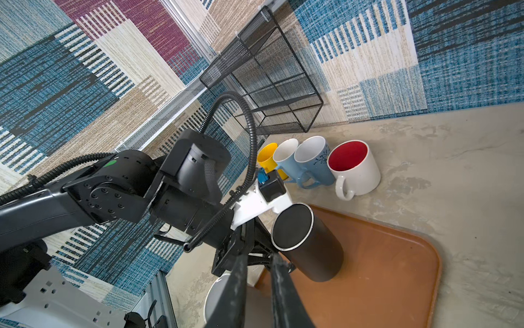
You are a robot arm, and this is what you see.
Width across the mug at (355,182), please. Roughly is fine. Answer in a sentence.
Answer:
That'd be about 3 inches.
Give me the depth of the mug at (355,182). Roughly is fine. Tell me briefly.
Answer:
Roughly 15 inches.
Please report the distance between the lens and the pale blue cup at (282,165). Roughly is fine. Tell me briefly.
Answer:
19 inches, roughly.
